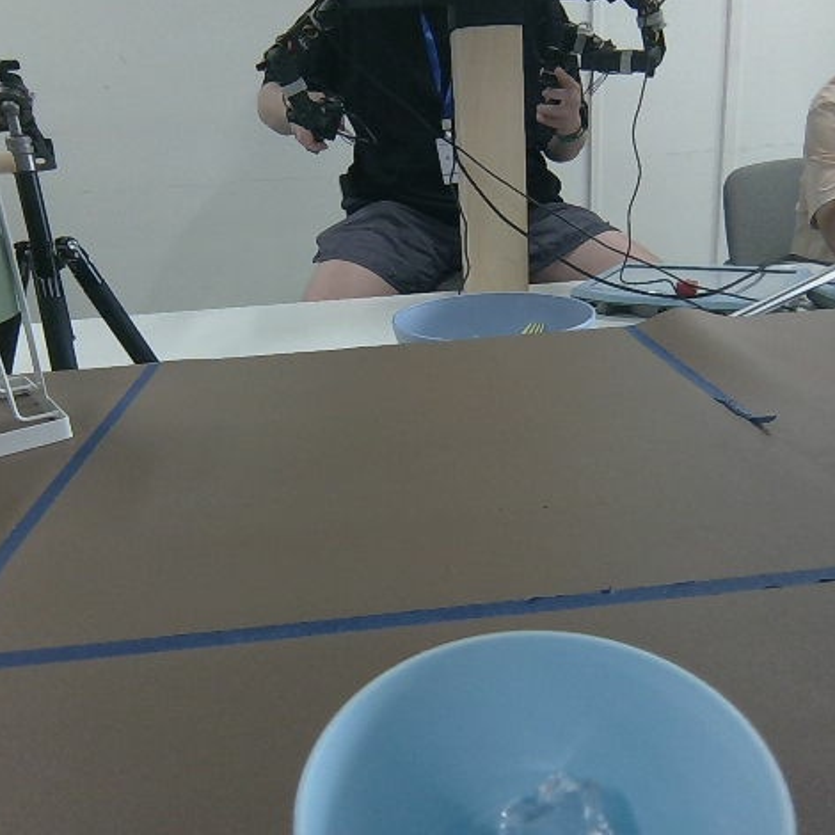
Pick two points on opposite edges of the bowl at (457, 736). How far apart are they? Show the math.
Physical span ≈ 7.5 cm
Edges: (322, 732), (755, 732)
Span in pixels = 755 - 322 = 433 px
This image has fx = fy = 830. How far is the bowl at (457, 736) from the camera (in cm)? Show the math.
Depth = focal length · physical span / span in pixels = 830 · 7.5 / 433 = 14.4 cm
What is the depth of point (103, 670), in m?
0.301
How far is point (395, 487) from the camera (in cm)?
43.4
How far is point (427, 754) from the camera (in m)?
0.155
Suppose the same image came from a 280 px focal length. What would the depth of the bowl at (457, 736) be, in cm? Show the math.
Depth = focal length · physical span / span in pixels = 280 · 7.5 / 433 = 4.8 cm
